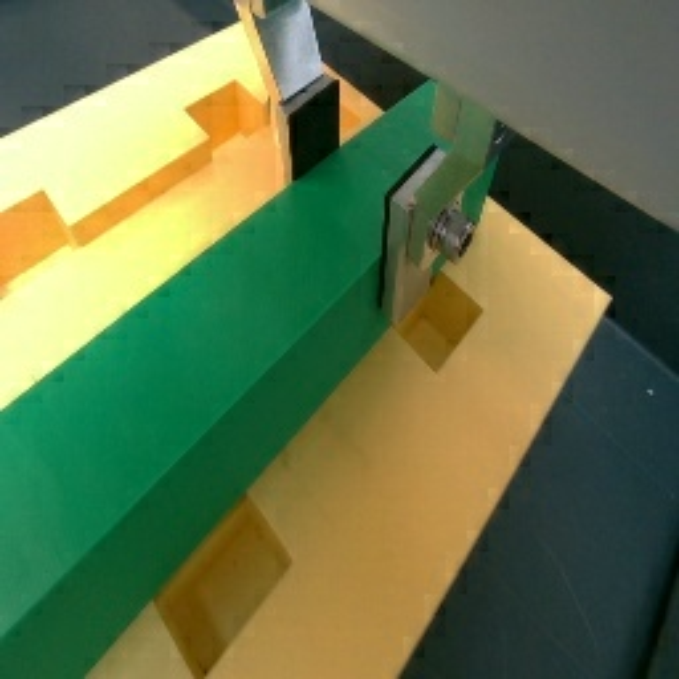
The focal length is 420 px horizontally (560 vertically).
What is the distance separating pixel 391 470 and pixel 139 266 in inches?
4.72

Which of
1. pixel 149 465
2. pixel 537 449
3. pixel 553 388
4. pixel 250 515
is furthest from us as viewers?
pixel 537 449

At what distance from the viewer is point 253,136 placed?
0.216 m

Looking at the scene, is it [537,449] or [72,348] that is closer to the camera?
[72,348]

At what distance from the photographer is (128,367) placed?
0.100 meters

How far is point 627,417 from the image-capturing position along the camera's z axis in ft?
0.699

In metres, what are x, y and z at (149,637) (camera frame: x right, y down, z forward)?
(-0.048, 0.059, 0.108)

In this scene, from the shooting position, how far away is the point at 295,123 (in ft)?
0.412

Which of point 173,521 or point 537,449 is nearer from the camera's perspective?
point 173,521

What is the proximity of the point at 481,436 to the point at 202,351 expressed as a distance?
9.4 cm

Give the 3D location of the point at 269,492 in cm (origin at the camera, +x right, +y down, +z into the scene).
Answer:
(-1.9, 3.5, 12.8)

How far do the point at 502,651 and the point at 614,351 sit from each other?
0.144 m

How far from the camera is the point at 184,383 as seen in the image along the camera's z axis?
99mm

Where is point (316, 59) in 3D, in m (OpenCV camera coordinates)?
(-0.005, -0.066, 0.130)

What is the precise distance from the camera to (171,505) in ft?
0.315

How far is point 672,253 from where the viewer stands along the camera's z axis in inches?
8.08

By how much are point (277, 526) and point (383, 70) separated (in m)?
0.241

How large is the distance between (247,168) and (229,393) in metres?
0.130

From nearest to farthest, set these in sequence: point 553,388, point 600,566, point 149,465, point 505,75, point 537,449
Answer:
point 505,75, point 149,465, point 553,388, point 600,566, point 537,449

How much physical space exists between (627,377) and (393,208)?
191mm

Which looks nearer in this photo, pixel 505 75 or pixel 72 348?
pixel 505 75

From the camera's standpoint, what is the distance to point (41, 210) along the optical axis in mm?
178

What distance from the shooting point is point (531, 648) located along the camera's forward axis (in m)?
0.163
